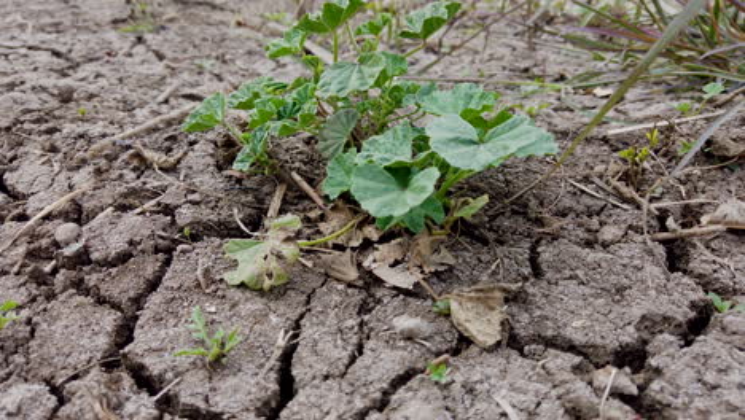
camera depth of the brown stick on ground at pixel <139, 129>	0.652 metres
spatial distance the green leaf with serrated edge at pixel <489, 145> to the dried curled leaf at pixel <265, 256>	0.142 metres
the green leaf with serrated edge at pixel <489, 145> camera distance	0.481 metres
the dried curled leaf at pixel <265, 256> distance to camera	0.515 metres
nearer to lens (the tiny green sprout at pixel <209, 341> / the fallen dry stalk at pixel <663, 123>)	The tiny green sprout
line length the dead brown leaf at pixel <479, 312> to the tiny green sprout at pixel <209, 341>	0.143 metres
